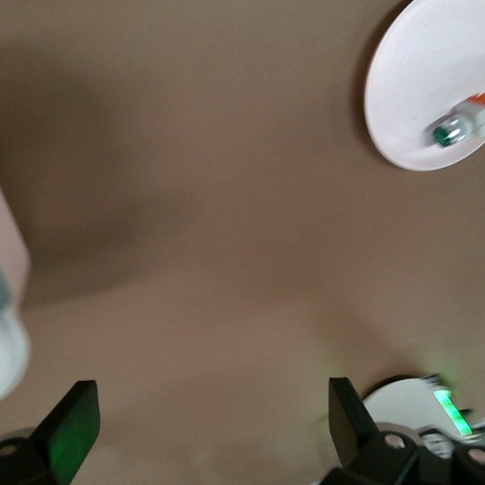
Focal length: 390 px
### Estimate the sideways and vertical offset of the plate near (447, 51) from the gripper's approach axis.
22.6 cm right, then 22.9 cm up

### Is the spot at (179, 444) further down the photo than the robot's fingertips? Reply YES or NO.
YES

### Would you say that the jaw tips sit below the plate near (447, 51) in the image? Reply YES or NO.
YES

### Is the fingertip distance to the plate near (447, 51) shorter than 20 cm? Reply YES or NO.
NO

